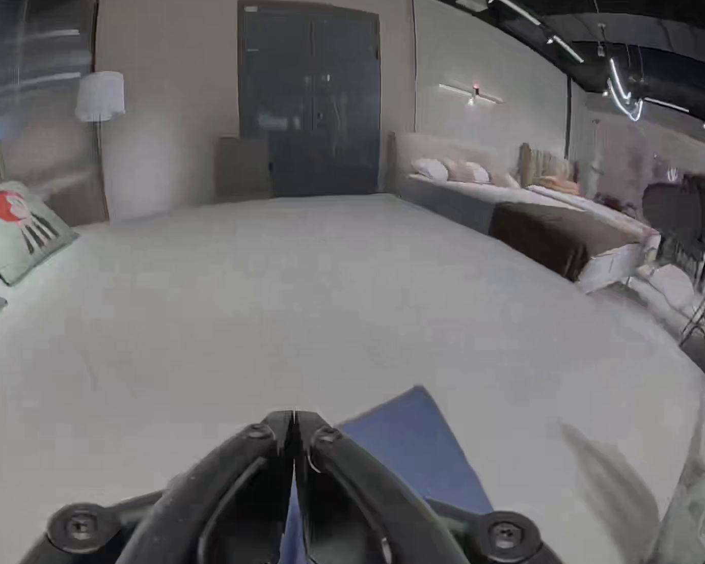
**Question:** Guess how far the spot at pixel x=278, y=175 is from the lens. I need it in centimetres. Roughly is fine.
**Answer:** ~265 cm.

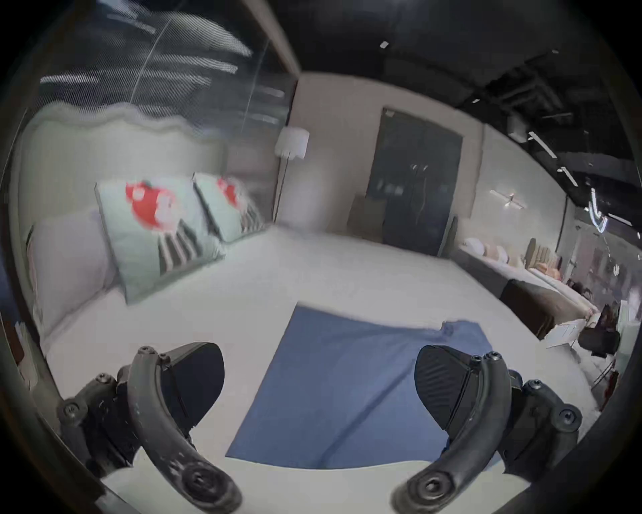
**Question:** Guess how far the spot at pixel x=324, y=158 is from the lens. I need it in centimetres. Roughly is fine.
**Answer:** ~258 cm.

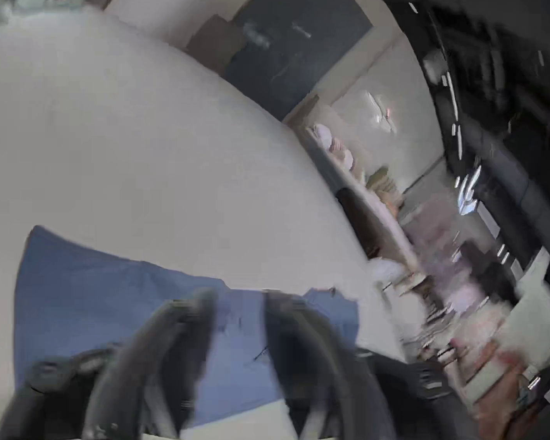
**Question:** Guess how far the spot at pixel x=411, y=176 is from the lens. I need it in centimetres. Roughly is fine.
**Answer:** ~491 cm.

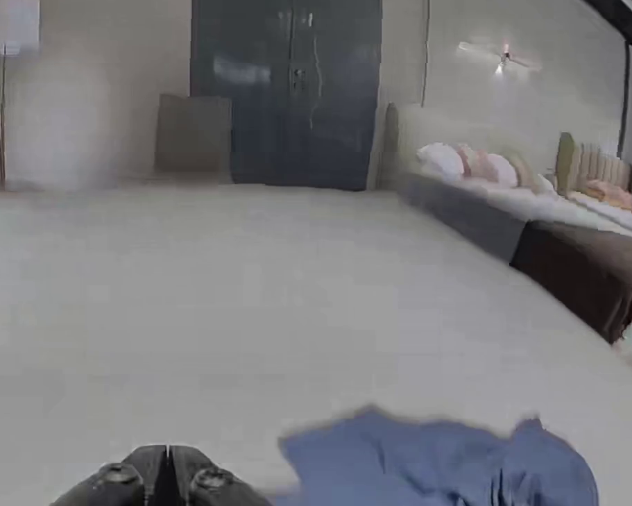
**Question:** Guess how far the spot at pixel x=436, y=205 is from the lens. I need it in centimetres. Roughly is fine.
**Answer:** ~266 cm.

